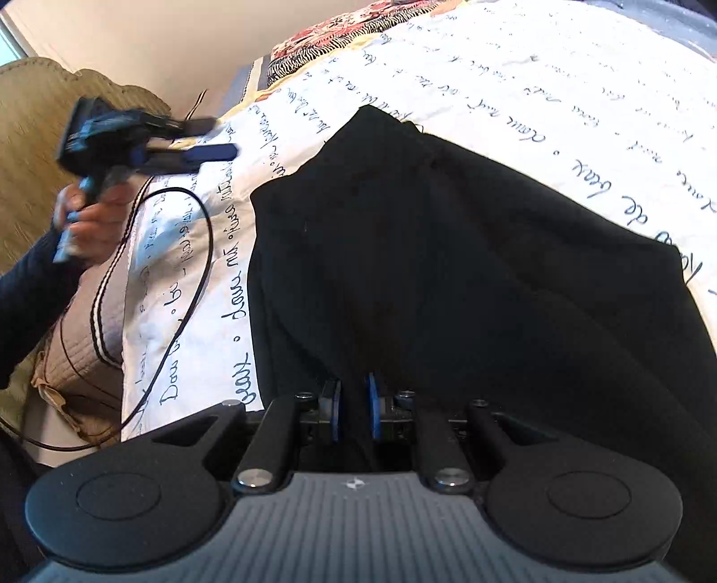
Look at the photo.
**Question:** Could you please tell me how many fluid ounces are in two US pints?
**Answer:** Two US pints equal 32 US fluid ounces.

**Question:** Does the camera see the point at <471, 251> from a shorter distance than the spot at pixel <98, 244>?
**Answer:** Yes.

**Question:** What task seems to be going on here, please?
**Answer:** Handling or folding black fabric

**Question:** Is the spot at pixel <362, 333> in front of the white bedsheet at <516, 81>, as seen from the camera?
**Answer:** Yes.

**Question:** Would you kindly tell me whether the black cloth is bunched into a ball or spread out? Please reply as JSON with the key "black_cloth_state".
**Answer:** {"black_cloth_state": "spread out"}

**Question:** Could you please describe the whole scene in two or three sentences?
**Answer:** A piece of black fabric lies on a white sheet printed with cursive writing, seen from just behind a dark gripper at the bottom of the view. On the left, a hand holds another gripper-like device with a cable hanging in a loop. Behind it are a tan, cushioned-looking surface and some colourful patterned fabric.

